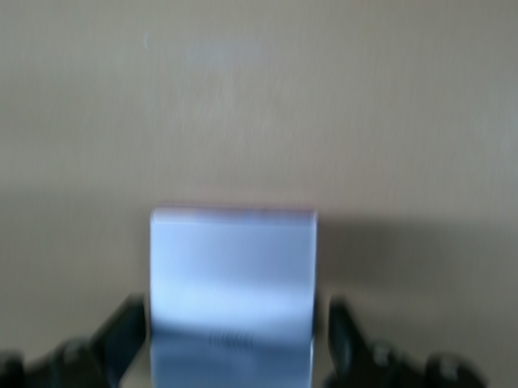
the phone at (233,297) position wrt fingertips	left by 0.2 centimeters, up by 1.6 centimeters, back by 2.2 centimeters
